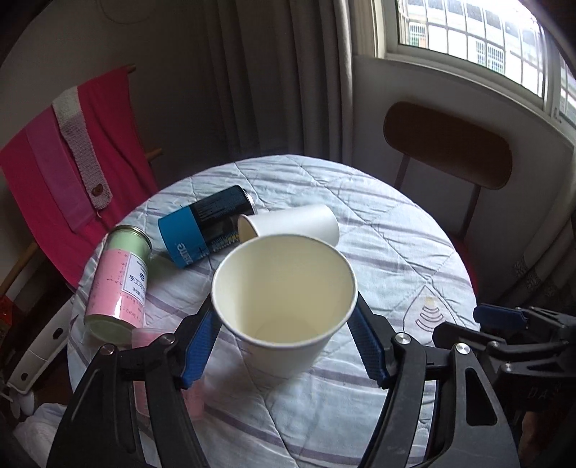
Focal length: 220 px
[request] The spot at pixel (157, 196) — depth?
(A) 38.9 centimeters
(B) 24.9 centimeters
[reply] (A)
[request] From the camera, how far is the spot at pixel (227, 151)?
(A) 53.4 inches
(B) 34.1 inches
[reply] (A)
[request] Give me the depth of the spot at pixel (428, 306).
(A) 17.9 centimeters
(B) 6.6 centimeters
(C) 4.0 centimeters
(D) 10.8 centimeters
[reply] (A)
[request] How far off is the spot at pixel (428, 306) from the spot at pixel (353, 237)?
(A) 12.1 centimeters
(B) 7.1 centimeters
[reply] (A)
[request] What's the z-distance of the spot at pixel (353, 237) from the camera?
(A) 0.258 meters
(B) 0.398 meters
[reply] (A)
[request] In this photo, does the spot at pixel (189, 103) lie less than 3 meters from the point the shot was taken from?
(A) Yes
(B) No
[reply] (A)
